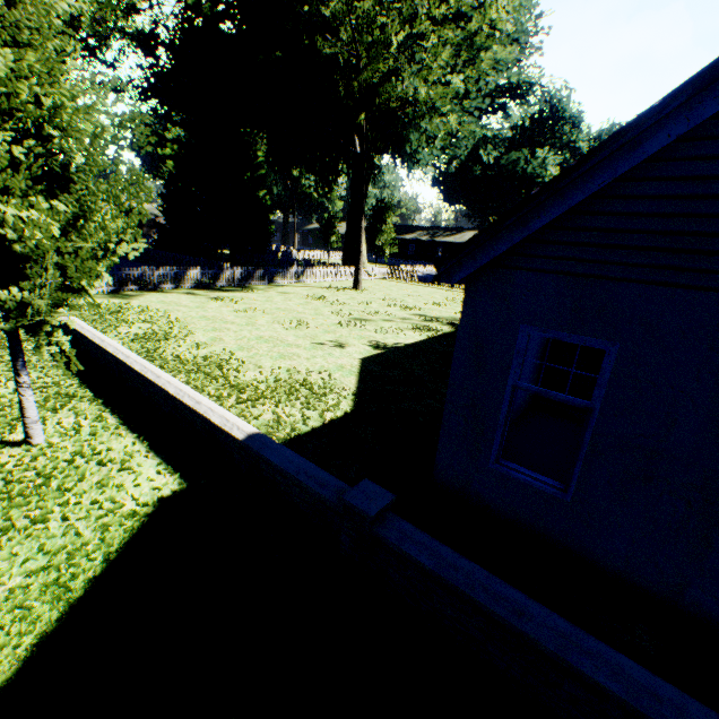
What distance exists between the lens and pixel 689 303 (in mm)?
3484

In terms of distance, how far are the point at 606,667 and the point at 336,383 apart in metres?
7.57

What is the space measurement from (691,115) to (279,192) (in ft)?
244

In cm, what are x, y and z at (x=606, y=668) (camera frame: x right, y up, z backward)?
(184, -231, -270)

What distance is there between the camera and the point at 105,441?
20.5 feet

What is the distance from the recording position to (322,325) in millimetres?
15929

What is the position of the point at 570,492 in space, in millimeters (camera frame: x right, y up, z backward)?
(2623, -1650, -4501)

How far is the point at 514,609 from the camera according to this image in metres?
3.09

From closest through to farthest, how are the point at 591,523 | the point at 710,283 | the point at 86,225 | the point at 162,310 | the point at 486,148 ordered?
the point at 710,283, the point at 591,523, the point at 86,225, the point at 162,310, the point at 486,148

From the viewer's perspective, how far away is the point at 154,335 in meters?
12.5

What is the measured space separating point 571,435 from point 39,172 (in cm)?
1016

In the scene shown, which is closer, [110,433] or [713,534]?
[713,534]

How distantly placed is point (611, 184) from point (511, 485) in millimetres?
3779

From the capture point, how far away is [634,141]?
3.20m

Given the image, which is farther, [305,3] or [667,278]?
[305,3]

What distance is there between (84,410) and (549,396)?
8383 mm

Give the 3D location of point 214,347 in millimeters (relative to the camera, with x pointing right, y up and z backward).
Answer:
(-4715, 391, -11742)

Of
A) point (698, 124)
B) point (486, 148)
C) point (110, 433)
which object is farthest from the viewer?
point (486, 148)

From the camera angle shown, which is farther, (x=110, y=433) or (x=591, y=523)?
(x=110, y=433)

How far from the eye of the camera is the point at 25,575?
3849 mm

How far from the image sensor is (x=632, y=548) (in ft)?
13.8

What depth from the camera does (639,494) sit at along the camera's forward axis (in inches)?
160

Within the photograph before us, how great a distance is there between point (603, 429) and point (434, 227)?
61.8 m
